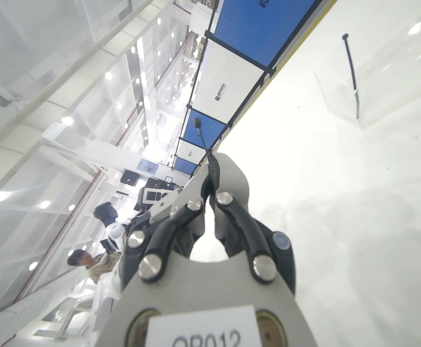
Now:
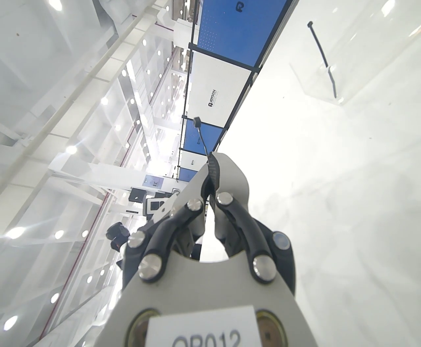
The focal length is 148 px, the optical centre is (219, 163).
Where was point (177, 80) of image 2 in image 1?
[187, 66]
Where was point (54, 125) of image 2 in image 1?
[53, 92]
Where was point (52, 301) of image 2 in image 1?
[30, 268]
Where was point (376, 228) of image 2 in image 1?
[380, 259]
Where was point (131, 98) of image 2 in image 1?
[137, 77]
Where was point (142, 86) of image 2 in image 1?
[150, 67]
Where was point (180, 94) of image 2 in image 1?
[188, 82]
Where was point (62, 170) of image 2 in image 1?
[56, 140]
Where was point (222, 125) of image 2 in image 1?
[226, 121]
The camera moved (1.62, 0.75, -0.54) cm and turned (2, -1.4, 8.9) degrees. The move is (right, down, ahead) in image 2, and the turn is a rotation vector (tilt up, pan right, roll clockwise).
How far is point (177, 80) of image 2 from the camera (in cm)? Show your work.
In image 1: (187, 66)
Lens distortion: small
Without the rotation = (187, 66) rotated by (-2, 1.4, -8.9) degrees = (178, 79)
Disparity in x = 178 − 177 = 1 px, too small to triangulate
Estimated depth ≈ 595.1 cm
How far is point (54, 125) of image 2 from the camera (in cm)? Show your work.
In image 1: (53, 92)
Lens distortion: small
Without the rotation = (53, 92) rotated by (-2, 1.4, -8.9) degrees = (55, 125)
Disparity in x = 55 − 54 = 1 px, too small to triangulate
Estimated depth ≈ 314.3 cm
